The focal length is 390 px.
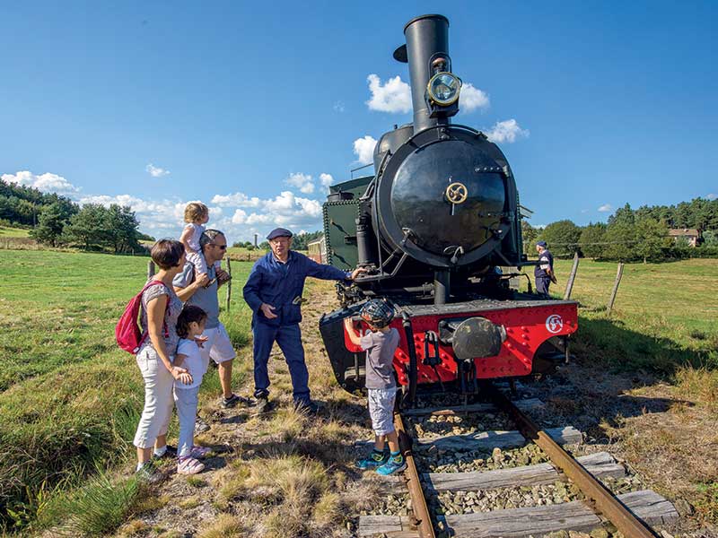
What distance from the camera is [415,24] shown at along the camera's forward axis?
4.31m

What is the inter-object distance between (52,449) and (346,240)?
3695 millimetres

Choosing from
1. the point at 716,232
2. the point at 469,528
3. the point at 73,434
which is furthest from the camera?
the point at 716,232

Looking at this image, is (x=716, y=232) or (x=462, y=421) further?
(x=716, y=232)

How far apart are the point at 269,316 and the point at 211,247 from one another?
0.85 meters

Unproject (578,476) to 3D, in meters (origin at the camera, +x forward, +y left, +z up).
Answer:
(2.69, -1.53, -1.45)

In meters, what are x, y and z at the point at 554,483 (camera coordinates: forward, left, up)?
(2.79, -1.41, -1.55)

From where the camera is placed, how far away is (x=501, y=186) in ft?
12.7

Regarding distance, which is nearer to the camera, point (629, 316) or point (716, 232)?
point (629, 316)

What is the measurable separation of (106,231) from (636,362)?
58836 millimetres

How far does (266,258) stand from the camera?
3.87 metres

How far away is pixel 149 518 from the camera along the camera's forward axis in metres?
2.46

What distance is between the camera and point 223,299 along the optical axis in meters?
13.2

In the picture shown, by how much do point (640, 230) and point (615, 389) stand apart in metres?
53.1

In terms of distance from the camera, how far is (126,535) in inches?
90.4

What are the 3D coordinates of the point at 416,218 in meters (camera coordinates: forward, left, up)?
(3.68, -0.55, 0.48)

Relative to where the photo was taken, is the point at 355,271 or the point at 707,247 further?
the point at 707,247

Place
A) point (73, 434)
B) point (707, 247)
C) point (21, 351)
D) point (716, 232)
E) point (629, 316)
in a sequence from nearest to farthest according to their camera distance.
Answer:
point (73, 434) < point (21, 351) < point (629, 316) < point (707, 247) < point (716, 232)

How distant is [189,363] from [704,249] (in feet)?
197

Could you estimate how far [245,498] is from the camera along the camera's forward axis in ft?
8.66

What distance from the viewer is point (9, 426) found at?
3396 mm

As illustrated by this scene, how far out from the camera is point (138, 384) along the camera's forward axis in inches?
179

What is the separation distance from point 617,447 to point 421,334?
1.85 metres
